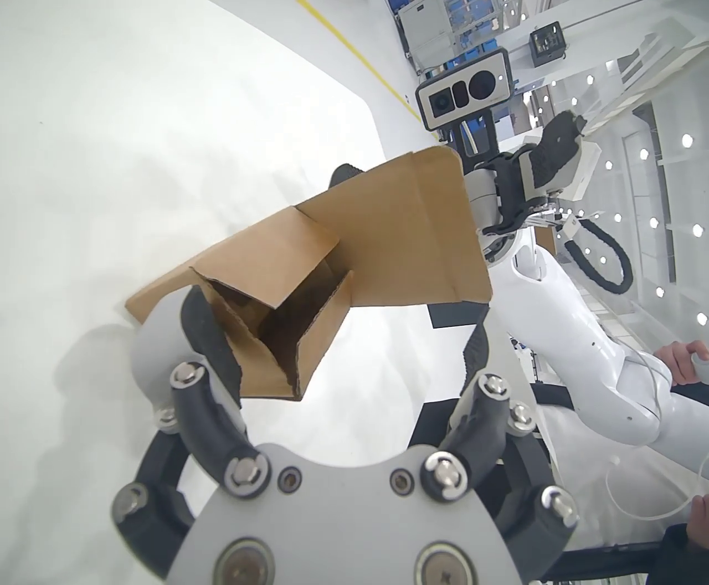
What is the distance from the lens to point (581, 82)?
500.5cm

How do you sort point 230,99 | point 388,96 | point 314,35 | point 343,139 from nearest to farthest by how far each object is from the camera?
1. point 230,99
2. point 343,139
3. point 314,35
4. point 388,96

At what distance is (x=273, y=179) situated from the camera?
0.27 meters

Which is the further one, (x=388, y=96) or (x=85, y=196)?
(x=388, y=96)

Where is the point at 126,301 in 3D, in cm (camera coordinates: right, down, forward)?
(-12.5, 0.3, 14.6)

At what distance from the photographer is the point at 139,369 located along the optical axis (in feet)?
0.26

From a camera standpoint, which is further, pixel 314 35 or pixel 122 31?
pixel 314 35

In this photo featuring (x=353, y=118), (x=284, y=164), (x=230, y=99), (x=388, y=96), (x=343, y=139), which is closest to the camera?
(x=230, y=99)

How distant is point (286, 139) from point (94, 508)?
1.125 feet

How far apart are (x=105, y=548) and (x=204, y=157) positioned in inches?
10.10

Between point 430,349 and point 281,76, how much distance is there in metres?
0.55

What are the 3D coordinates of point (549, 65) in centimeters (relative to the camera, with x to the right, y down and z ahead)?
(410.4, -467.6, 485.6)

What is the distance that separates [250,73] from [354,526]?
0.37 metres

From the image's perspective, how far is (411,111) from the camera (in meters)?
4.13

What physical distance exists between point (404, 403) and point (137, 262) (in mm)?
406

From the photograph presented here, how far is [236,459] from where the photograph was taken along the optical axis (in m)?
0.06

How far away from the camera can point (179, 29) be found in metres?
0.20

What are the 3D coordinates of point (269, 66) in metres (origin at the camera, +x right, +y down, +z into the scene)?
(-0.089, -0.266, 0.293)

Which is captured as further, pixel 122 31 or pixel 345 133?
pixel 345 133

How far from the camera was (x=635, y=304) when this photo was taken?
15.754 feet

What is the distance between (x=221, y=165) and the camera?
221 mm

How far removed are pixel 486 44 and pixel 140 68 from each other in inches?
294.59

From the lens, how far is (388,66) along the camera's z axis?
341.9 centimetres
